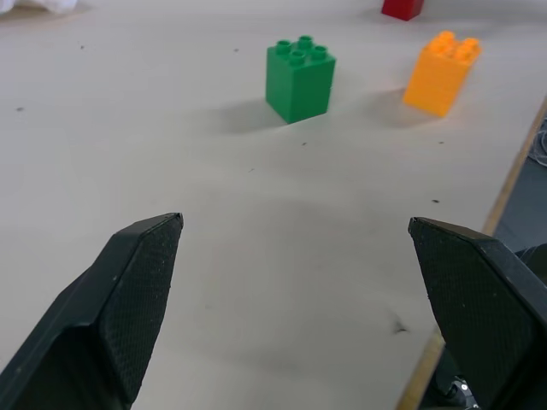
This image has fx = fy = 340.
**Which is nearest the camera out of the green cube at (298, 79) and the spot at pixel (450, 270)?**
the spot at pixel (450, 270)

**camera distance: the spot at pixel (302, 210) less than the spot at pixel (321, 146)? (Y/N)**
Y

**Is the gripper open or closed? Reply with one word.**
Open

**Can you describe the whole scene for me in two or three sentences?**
Two dark gripper fingers reach in from the bottom of the view over a pale tabletop with some small dark specks on it. Toward the far side sit a green and an orange studded toy block, with part of a red object at the top edge. The table's wooden edge runs down the right side, and some white material is just visible in the top left corner.

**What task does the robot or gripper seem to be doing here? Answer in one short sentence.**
It seems to be getting ready to pick up toy building blocks from a table.

